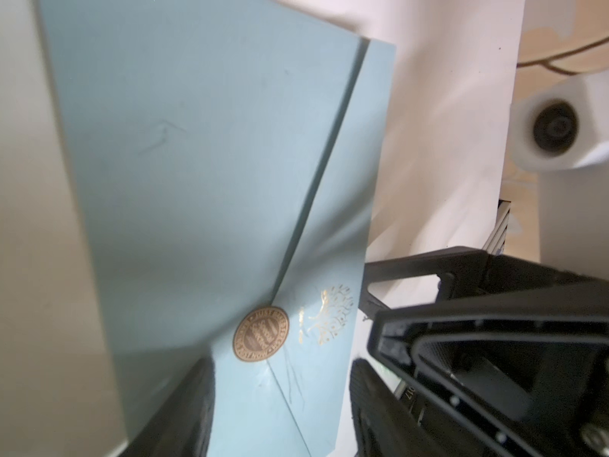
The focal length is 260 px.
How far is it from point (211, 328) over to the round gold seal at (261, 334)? 2.5 centimetres.
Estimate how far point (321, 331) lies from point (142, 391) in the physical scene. 8.5 centimetres.
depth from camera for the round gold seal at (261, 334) 10.8 centimetres.
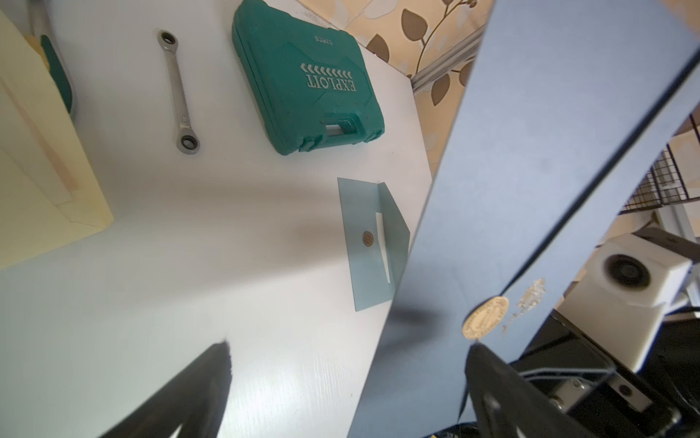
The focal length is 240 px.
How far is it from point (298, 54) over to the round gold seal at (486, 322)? 39.0 centimetres.
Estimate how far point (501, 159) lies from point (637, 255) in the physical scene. 16.7 centimetres.
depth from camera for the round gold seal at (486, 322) 11.6 centimetres.
